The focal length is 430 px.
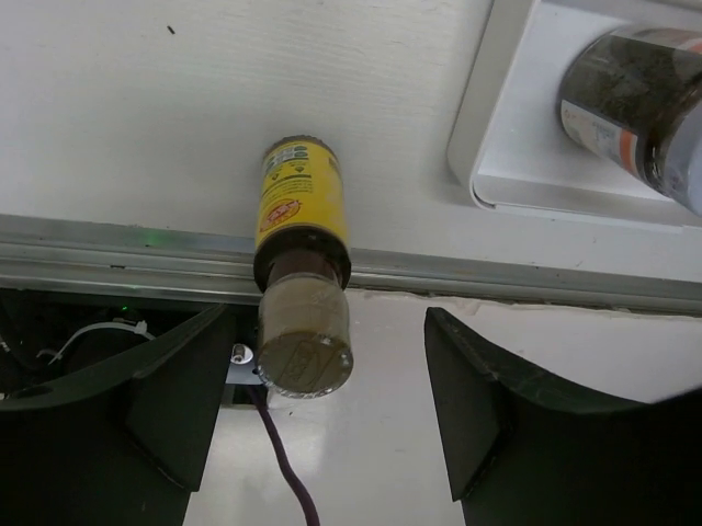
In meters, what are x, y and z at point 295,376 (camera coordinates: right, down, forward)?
(-0.013, 0.031, 0.123)

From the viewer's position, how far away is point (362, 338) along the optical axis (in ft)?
1.046

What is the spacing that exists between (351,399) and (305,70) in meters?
0.253

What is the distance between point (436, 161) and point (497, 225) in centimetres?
6.4

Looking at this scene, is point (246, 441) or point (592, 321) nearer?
point (592, 321)

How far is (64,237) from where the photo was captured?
26.3 centimetres

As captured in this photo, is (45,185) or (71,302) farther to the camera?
(71,302)

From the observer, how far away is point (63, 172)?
236 millimetres

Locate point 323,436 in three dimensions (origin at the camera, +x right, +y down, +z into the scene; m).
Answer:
(-0.017, 0.151, 0.382)

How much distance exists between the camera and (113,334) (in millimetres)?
267

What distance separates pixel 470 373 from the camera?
0.309 ft

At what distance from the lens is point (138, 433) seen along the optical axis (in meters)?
0.084

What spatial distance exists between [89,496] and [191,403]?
0.131 feet

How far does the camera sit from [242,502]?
42.9 centimetres

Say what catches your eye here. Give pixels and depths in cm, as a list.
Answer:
- metal rail (110,254): 27.8 cm
- thin yellow bottle (298,208): 16.5 cm

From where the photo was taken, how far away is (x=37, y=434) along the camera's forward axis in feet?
0.187

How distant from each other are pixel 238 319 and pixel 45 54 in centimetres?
18.1

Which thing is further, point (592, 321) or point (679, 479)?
point (592, 321)
